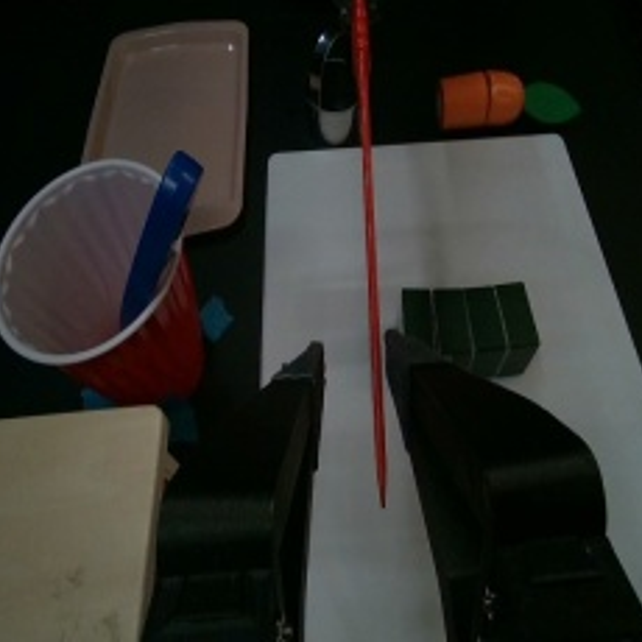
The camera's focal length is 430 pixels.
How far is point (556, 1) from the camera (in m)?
0.52
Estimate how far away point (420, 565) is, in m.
0.27
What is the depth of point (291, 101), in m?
0.45
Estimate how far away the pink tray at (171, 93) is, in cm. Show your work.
True span ~ 15.2 cm
Edge pixels: (89, 121), (243, 128)
Span in the image = sqrt((243 - 89)**2 + (128 - 121)**2) = 154 px
Depth = focal length * true span / span in the image = 430 * 15.2 / 154 = 42.4 cm
